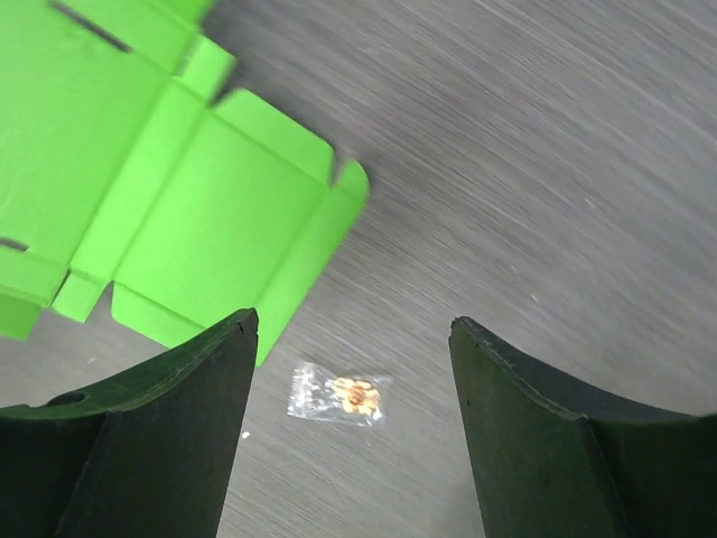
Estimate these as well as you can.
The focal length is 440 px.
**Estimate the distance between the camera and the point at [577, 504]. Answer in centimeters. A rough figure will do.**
7

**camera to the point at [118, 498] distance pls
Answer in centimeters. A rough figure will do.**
7

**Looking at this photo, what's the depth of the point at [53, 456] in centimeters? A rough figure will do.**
5

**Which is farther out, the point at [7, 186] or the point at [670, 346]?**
point at [670, 346]

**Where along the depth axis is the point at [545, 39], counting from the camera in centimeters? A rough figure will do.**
24

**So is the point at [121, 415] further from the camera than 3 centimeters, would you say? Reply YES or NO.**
YES

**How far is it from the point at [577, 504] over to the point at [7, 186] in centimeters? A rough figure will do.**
28

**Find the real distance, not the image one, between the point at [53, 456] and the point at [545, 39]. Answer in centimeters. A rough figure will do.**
28

